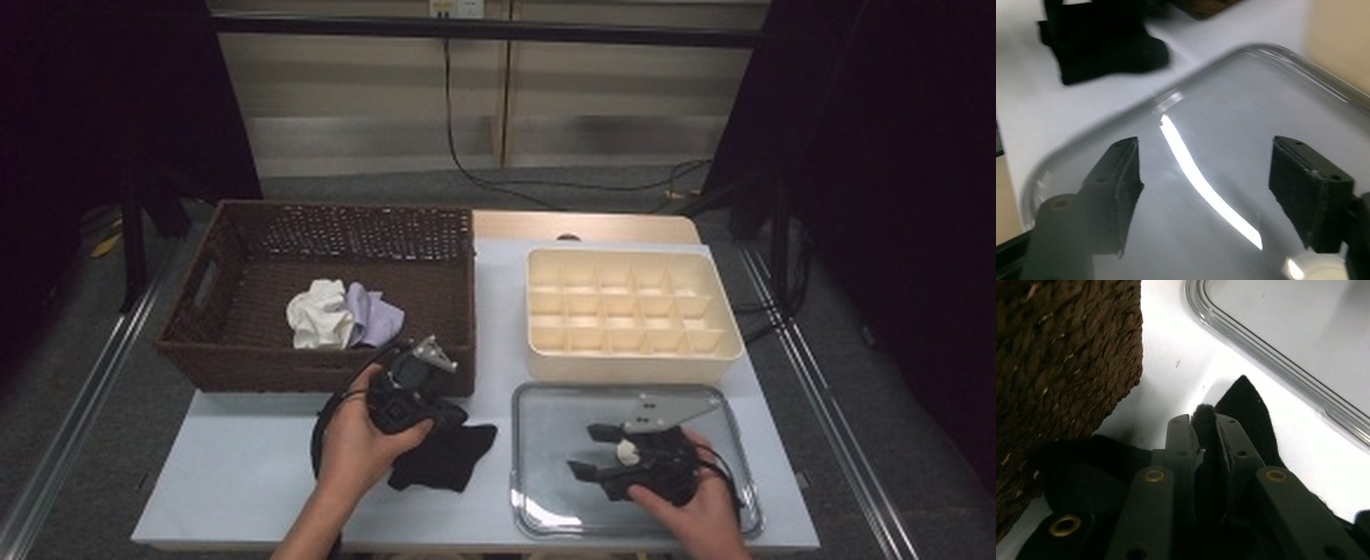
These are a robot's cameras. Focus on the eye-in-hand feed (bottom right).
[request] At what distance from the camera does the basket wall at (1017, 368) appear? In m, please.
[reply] 0.059 metres, roughly.
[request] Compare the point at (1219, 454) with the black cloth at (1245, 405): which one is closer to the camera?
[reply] It's the point at (1219, 454).
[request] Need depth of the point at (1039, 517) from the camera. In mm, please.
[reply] About 126 millimetres.
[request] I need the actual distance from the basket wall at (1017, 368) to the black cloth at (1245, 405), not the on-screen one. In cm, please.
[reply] Around 11.3 centimetres.
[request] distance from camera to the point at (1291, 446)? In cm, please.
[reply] I'd estimate 15.6 centimetres.
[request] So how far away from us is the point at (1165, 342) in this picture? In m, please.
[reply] Somewhere near 0.162 metres.
